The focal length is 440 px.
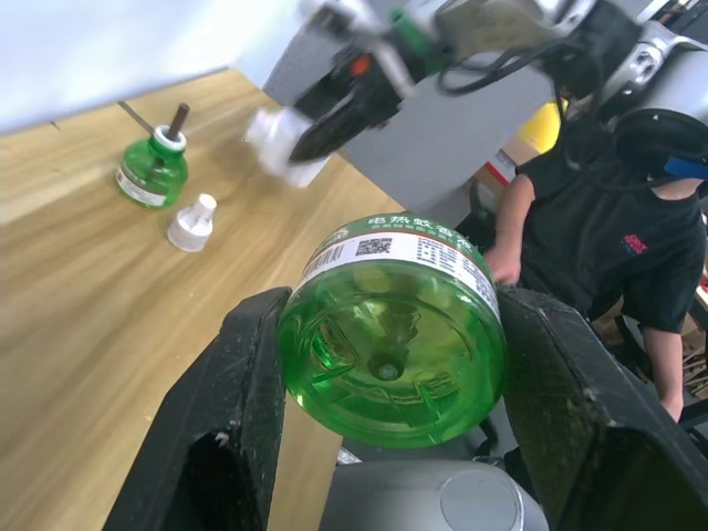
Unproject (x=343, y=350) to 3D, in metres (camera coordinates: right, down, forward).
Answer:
(-0.002, 0.017, 0.087)

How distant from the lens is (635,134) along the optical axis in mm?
297

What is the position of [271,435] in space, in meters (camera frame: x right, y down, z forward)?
(-0.014, 0.030, 0.077)

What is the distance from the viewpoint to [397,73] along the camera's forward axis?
1.033ft

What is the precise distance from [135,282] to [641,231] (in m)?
1.010

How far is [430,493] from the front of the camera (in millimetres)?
345

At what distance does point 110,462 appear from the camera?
0.196 m

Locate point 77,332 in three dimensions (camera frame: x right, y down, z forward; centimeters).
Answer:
(-14.2, 3.6, 22.4)

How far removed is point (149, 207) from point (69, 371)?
0.443ft

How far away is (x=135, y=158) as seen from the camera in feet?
0.963

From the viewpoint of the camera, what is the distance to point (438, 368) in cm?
8.5

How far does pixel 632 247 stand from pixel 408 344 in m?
1.051

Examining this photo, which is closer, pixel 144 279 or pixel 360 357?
pixel 360 357

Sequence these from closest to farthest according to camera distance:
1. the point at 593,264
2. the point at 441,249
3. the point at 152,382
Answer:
the point at 441,249 < the point at 152,382 < the point at 593,264

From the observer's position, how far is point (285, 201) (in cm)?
41.9

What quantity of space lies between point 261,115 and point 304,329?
1.032 feet

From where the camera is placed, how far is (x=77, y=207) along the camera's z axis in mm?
273

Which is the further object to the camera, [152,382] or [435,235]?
[152,382]

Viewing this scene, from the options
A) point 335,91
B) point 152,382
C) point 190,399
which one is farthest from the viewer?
point 335,91

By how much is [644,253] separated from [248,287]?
947 millimetres

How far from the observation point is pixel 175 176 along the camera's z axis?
307 millimetres

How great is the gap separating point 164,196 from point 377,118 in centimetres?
16.5
